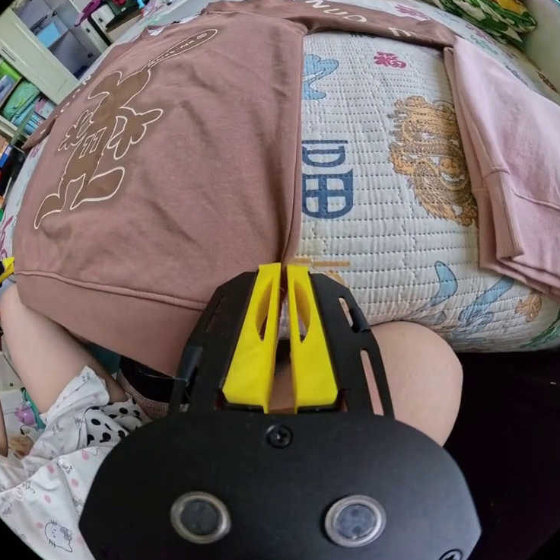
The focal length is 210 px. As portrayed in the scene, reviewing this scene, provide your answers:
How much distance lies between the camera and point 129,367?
0.472 metres

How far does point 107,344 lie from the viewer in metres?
0.207

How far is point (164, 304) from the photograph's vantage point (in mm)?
199

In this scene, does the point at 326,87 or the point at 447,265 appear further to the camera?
the point at 326,87

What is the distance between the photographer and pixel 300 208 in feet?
0.672

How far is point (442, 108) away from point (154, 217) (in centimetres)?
42.2

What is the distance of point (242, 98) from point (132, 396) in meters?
0.662

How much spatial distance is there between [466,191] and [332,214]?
17.8 cm

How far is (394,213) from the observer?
0.636ft

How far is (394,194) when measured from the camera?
195mm

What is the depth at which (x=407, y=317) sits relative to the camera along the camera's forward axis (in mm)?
214

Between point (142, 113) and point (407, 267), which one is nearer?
point (407, 267)

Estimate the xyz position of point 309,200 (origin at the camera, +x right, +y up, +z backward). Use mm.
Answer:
(30, 82, -210)

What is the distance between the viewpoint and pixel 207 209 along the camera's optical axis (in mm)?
206

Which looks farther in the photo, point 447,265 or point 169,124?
point 169,124

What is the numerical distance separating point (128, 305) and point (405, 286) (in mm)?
299

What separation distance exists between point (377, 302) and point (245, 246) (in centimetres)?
14.4

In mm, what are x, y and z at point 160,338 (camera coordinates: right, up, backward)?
(-122, -61, -196)

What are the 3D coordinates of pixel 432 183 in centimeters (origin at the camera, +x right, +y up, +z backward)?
(17.2, 10.7, -18.9)

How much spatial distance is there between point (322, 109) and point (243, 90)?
111mm

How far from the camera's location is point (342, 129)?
0.216m
